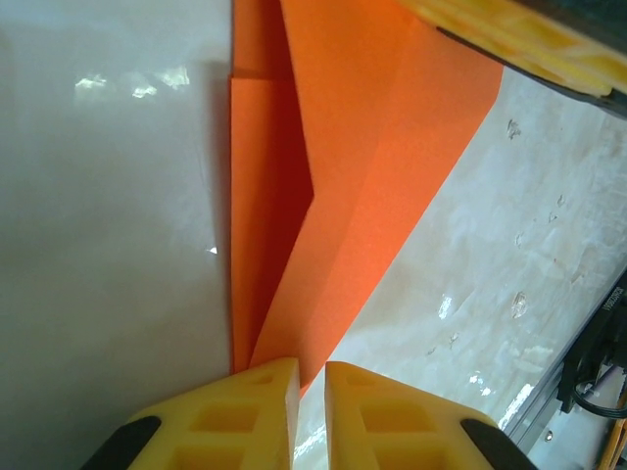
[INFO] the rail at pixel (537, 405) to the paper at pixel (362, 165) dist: 12 in
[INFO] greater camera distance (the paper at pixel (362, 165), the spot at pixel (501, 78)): the spot at pixel (501, 78)
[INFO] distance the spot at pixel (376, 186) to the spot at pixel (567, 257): 8 in
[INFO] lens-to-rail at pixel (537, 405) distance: 11 in
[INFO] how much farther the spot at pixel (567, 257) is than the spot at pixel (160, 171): 7 in
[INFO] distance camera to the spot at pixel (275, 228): 3 in
